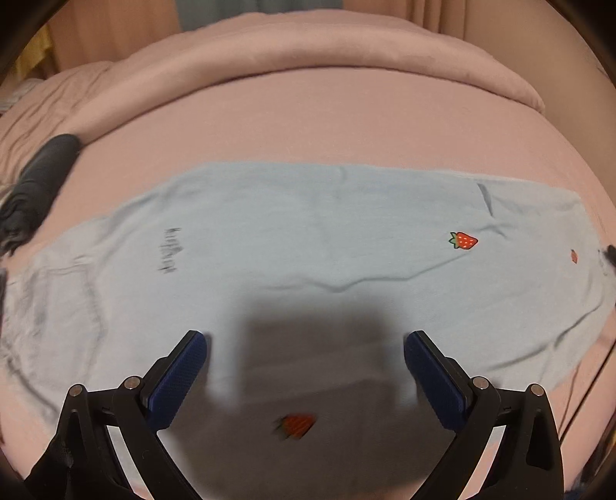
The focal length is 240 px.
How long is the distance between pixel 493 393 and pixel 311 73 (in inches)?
15.04

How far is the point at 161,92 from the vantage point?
0.798 ft

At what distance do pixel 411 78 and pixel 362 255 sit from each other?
33.3 centimetres

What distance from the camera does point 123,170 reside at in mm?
187

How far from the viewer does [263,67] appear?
0.868ft

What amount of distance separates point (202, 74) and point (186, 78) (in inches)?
1.02

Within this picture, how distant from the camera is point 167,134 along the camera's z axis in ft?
0.69

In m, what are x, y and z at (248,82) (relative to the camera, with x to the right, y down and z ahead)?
(-0.086, -0.259, 0.265)

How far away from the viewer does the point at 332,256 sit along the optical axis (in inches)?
4.71

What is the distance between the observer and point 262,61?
256mm

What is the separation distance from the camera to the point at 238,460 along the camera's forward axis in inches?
3.13

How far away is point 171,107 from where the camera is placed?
256 millimetres

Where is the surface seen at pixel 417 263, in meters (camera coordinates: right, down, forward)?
(0.057, 0.001, 0.116)

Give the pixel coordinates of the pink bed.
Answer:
(347, 123)

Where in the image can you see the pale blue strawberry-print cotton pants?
[308,239]
